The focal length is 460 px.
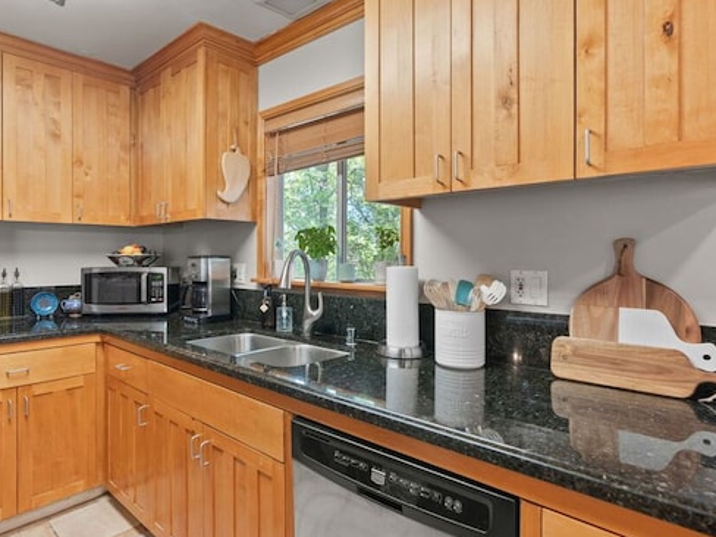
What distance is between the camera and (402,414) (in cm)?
107

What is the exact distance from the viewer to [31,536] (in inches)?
79.5

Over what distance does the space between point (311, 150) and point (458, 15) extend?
3.53ft

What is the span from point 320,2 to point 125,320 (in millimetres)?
1911

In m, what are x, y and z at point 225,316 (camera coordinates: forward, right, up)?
(2.51, -0.74, -0.26)

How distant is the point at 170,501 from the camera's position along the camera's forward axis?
1.82 m

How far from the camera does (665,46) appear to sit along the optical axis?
1052 millimetres

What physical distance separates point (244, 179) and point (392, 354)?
4.36 ft

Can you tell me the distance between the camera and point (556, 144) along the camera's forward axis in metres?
1.19

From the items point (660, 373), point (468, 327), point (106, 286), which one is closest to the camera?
point (660, 373)

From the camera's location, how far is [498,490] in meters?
0.94

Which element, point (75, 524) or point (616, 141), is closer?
point (616, 141)

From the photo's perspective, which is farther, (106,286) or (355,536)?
(106,286)

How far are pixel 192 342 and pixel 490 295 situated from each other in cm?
124

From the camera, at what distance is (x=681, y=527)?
0.74 meters

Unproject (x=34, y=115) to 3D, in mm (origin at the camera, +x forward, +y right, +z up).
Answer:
(2383, -1772, 839)

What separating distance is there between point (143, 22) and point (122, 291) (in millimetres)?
1423

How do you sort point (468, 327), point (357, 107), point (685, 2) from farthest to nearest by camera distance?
point (357, 107) > point (468, 327) > point (685, 2)

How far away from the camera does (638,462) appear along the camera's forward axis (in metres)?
0.85

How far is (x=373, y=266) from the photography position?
2089mm

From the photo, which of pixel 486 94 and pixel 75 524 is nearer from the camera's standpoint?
pixel 486 94

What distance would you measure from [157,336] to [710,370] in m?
1.89

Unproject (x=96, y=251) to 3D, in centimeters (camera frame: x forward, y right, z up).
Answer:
(295, -174, 11)
